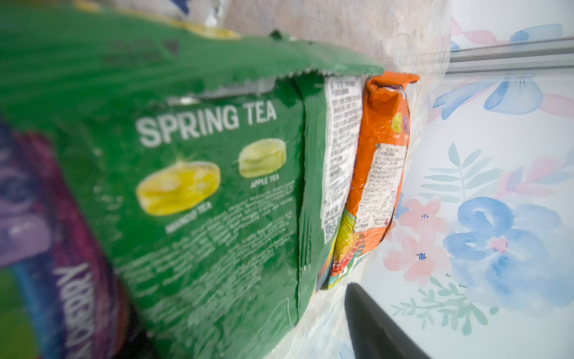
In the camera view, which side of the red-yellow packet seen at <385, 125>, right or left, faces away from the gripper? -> right
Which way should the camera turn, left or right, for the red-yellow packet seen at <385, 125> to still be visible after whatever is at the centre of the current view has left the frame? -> right
